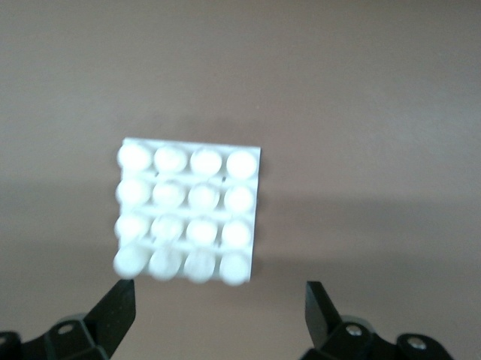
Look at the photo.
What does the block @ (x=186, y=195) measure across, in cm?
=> My estimate is 12.8 centimeters.
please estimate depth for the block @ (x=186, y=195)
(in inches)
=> The depth is 10.9 inches.
